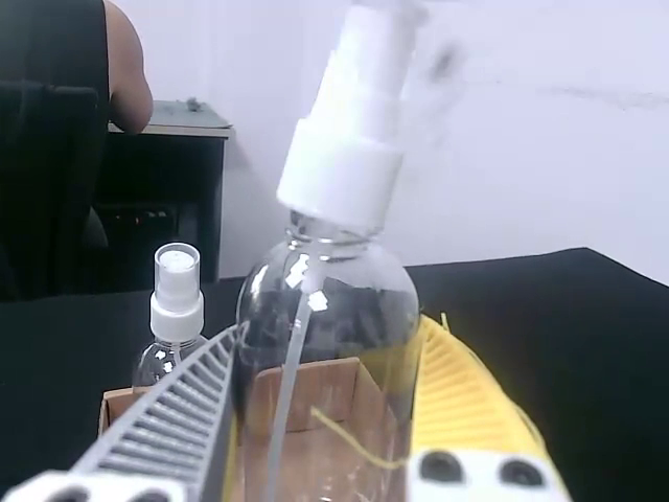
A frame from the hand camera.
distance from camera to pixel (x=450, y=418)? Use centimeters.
9.2
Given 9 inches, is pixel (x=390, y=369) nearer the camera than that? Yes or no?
yes
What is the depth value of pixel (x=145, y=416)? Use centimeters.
8.9
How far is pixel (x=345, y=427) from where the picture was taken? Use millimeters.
102
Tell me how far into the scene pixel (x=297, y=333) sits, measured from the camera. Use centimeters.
9.9
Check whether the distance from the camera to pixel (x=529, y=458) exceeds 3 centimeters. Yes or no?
yes
